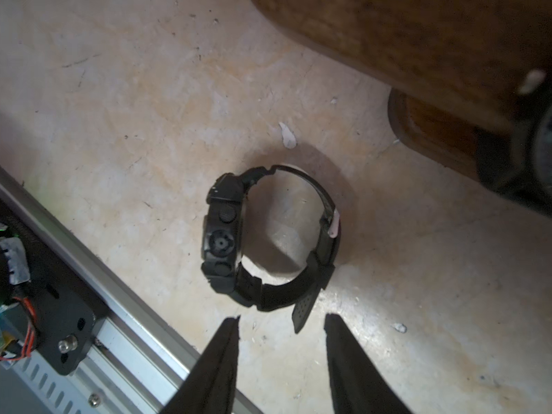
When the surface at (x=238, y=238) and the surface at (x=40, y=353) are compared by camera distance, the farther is the surface at (x=40, y=353).
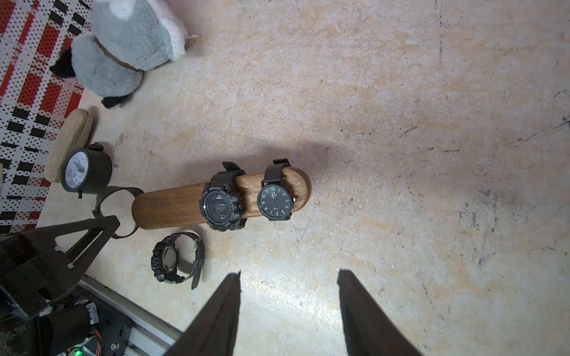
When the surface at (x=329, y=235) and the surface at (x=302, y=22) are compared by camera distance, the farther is the surface at (x=302, y=22).
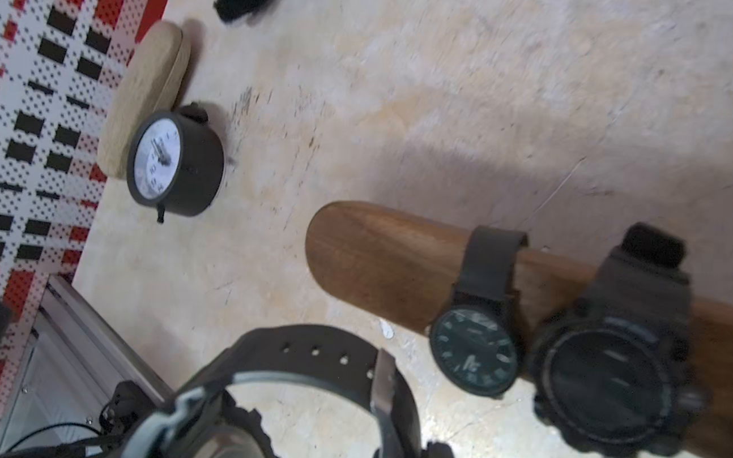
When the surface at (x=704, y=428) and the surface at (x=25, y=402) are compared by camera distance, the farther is the surface at (x=25, y=402).
